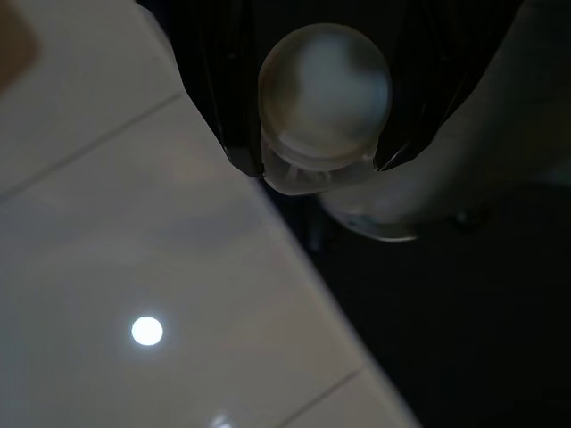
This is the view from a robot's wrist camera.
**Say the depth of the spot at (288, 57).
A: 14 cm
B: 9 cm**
B

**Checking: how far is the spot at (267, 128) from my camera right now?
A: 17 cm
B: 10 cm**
B

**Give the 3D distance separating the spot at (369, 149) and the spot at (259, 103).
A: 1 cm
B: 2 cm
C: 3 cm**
C

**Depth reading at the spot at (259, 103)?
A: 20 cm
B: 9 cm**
B

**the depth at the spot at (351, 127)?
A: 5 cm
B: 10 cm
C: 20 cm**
B

